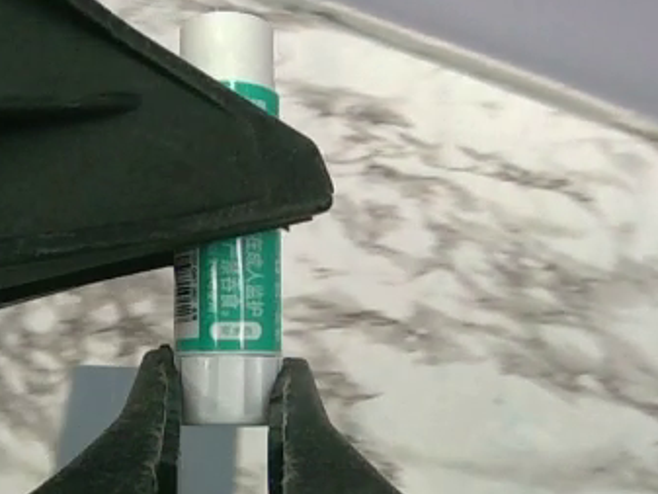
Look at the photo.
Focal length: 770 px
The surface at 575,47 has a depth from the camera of 61.0 centimeters.
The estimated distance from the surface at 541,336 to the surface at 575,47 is 24.3 centimeters.
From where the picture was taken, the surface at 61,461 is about 44.8 centimeters away.
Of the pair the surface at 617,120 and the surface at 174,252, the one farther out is the surface at 617,120.
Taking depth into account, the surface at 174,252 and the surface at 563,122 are 52.3 centimeters apart.
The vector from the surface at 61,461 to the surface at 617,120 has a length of 47.5 centimeters.
